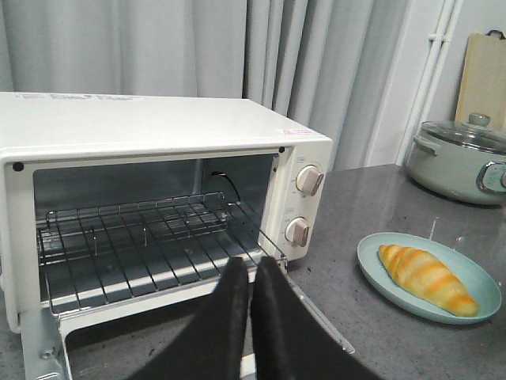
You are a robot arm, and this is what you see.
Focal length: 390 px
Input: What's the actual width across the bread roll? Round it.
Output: Approximately 0.06m
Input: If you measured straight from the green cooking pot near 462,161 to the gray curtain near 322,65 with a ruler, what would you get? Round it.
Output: Approximately 0.38m
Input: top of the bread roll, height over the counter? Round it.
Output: Approximately 0.05m
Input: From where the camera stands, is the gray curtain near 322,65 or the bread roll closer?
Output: The bread roll
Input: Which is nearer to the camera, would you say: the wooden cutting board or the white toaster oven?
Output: The white toaster oven
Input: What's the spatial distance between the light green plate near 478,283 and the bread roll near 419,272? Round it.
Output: Approximately 0.12m
